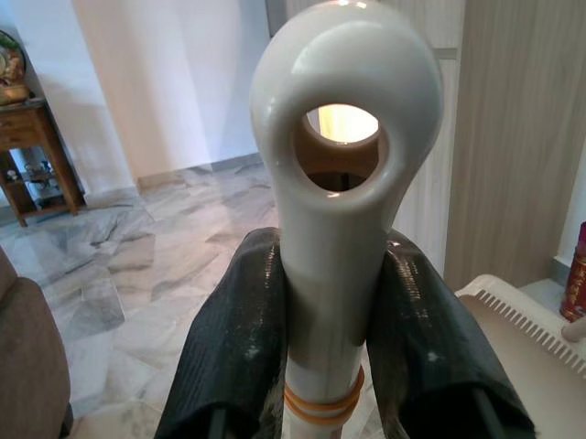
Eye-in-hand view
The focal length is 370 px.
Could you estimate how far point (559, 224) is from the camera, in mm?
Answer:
1167 mm from the camera.
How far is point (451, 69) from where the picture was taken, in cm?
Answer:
Point (451, 69) sits about 87.8 cm away.
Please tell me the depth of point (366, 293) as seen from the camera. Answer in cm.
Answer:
Looks like 7.4 cm.
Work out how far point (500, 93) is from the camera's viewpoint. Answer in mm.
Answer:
Maybe 898 mm.
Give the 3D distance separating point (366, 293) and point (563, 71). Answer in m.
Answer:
Roughly 1.130 m.
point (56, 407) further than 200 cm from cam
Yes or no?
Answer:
no
